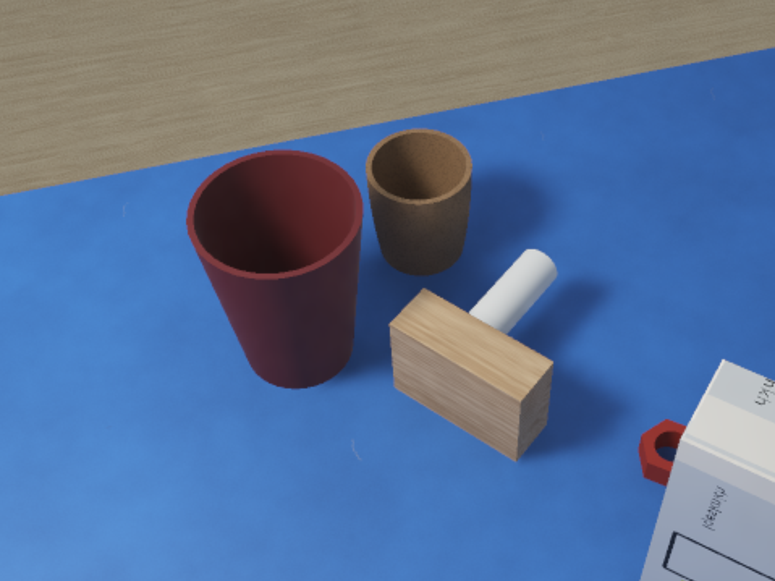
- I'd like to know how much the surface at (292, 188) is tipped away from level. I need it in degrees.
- ~83 degrees
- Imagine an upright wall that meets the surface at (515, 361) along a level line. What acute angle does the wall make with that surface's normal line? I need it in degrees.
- ~0 degrees
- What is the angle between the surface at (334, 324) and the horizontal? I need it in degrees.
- ~83 degrees
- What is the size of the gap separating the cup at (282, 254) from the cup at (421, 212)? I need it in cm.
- ~2.9 centimeters
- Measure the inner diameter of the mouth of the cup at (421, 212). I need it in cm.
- ~4.6 centimeters
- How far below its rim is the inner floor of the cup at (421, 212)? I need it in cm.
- ~5.4 centimeters
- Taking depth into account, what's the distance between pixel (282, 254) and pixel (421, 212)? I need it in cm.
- ~7.0 centimeters
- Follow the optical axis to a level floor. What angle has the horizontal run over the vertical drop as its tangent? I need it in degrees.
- ~39 degrees
